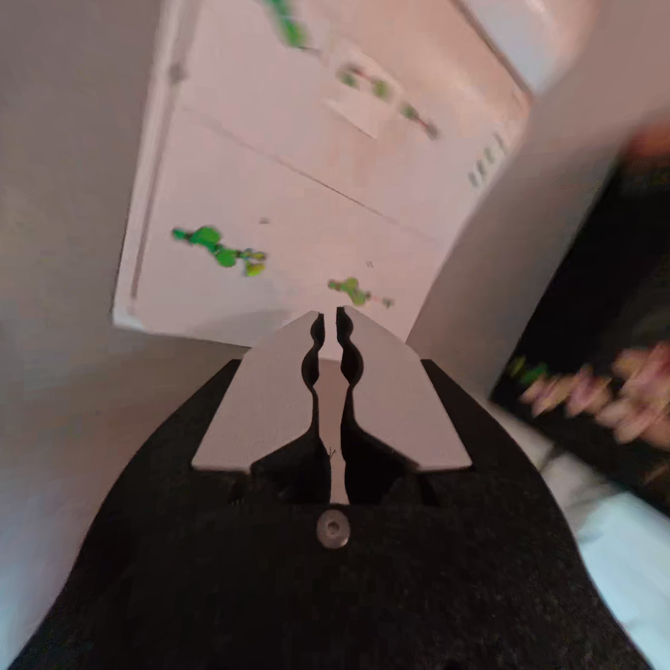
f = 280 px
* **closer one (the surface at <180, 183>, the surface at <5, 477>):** the surface at <180, 183>
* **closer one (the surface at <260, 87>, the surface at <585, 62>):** the surface at <260, 87>
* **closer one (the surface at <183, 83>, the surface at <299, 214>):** the surface at <183, 83>
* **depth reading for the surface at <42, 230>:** 11.1 cm
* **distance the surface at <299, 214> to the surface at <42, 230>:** 10.5 cm
